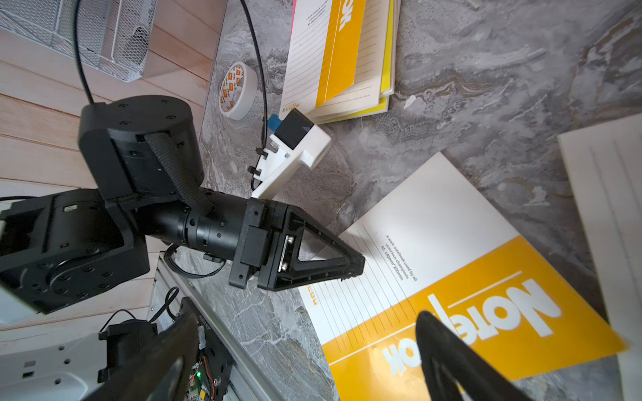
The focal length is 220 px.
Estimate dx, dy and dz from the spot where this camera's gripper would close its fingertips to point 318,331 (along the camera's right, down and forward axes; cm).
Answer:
(1.1, 8.7, 15.2)

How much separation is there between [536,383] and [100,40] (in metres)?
0.689

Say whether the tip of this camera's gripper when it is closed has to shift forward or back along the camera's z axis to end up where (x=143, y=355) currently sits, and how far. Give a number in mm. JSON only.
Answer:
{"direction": "back", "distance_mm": 25}

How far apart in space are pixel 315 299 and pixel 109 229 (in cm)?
19.9

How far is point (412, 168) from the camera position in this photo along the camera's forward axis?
204 millimetres

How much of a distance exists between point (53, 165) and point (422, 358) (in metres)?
0.656

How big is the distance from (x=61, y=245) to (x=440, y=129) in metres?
0.289

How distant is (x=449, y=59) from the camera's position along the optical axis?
19.5 cm

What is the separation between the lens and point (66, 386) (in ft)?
0.780

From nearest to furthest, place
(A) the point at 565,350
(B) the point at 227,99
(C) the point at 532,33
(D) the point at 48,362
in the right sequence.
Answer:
(A) the point at 565,350 < (C) the point at 532,33 < (D) the point at 48,362 < (B) the point at 227,99

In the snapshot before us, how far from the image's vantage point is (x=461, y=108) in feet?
0.604

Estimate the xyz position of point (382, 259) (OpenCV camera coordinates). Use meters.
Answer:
(0.070, 0.055, 0.212)

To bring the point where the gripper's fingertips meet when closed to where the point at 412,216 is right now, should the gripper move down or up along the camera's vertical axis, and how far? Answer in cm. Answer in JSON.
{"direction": "up", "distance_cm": 3.5}

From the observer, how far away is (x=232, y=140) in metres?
0.430

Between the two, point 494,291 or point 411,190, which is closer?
point 494,291

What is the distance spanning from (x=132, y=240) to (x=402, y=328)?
0.226m

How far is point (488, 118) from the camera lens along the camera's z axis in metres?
0.171

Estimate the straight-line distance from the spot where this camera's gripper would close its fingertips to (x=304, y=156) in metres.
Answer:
0.128

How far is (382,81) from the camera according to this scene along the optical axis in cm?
21.1

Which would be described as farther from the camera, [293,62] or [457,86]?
[293,62]

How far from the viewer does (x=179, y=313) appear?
45.8 centimetres

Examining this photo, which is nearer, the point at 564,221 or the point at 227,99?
the point at 564,221

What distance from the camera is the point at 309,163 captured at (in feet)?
0.640

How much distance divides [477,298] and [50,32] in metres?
0.671

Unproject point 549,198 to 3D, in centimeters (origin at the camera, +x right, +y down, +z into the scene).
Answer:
(15.6, 0.1, 14.5)

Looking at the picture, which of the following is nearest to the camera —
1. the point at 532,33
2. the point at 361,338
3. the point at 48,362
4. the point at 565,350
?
the point at 565,350

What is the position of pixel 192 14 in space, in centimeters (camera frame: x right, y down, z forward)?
(-28.4, -42.1, 55.2)
